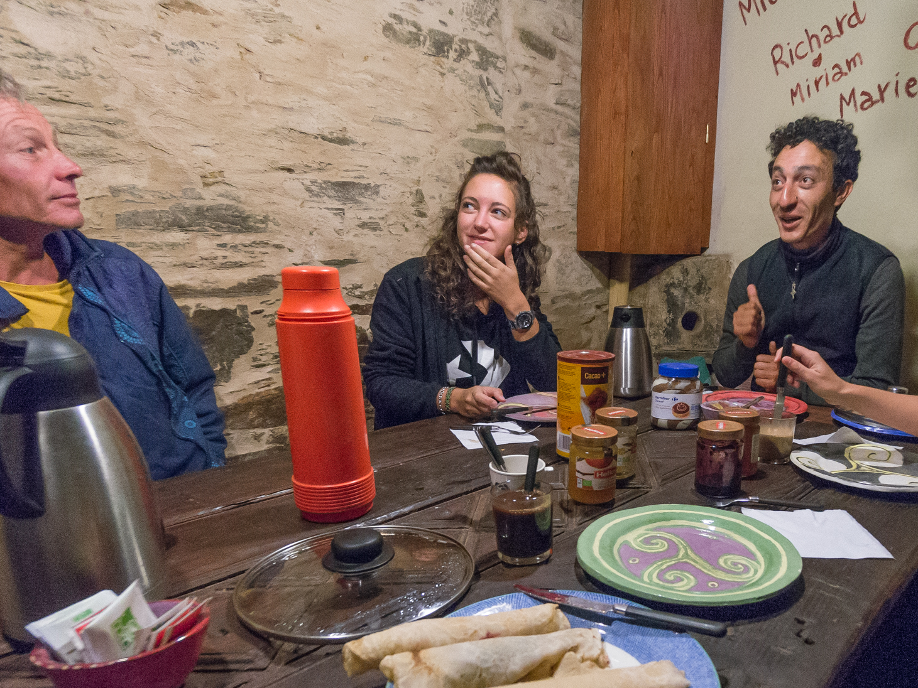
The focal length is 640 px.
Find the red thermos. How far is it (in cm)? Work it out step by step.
Location: (322, 398)
Opposite edges: (308, 267), (337, 520)
Apparent size = sqrt((337 - 308)**2 + (520 - 267)**2) = 255 px
True size ~ 29.2 cm
Depth = focal length * true size / apparent size = 640 * 29.2 / 255 = 73.3 cm
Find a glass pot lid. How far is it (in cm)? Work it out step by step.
Location: (352, 584)
Opposite edges: (235, 606), (472, 560)
Apparent size = sqrt((472 - 235)**2 + (606 - 560)**2) = 241 px
True size ~ 23.7 cm
Depth = focal length * true size / apparent size = 640 * 23.7 / 241 = 62.9 cm
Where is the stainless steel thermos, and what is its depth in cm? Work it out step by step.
Location: (54, 481)
Opposite edges: (18, 329), (80, 599)
Apparent size = sqrt((80 - 18)**2 + (599 - 329)**2) = 277 px
True size ~ 24.3 cm
Depth = focal length * true size / apparent size = 640 * 24.3 / 277 = 56.1 cm
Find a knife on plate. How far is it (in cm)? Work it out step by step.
Location: (625, 612)
Opposite edges: (513, 586), (724, 631)
Apparent size = sqrt((724 - 513)**2 + (631 - 586)**2) = 216 px
True size ~ 18.5 cm
Depth = focal length * true size / apparent size = 640 * 18.5 / 216 = 54.8 cm
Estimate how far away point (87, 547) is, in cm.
57.1
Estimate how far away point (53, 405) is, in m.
0.569
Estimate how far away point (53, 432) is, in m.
0.563
